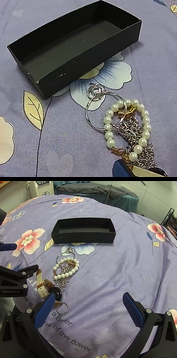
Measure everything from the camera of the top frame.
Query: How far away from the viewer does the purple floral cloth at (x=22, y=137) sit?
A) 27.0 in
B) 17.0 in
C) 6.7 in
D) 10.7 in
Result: C) 6.7 in
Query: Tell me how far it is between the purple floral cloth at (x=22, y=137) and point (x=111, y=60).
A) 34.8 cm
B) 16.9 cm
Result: B) 16.9 cm
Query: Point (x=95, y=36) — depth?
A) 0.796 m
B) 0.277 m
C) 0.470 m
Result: B) 0.277 m
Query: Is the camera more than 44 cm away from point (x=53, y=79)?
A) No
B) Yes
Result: A) No
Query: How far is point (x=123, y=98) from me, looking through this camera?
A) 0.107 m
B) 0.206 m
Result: B) 0.206 m
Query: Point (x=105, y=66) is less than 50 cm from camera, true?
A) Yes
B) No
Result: A) Yes
